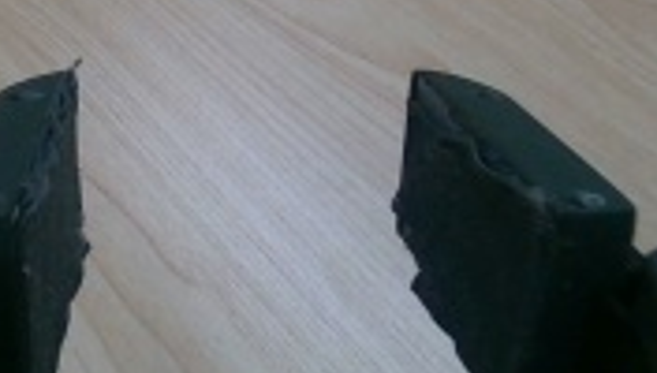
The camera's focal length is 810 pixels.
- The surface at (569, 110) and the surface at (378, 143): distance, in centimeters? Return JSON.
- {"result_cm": 5.2}
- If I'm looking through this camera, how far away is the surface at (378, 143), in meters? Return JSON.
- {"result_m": 0.232}
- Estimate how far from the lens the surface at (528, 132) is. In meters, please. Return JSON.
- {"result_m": 0.092}
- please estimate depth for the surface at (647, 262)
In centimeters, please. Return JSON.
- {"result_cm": 7.9}
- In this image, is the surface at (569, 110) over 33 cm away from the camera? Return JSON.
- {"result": false}
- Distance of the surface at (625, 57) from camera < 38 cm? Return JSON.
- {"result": true}
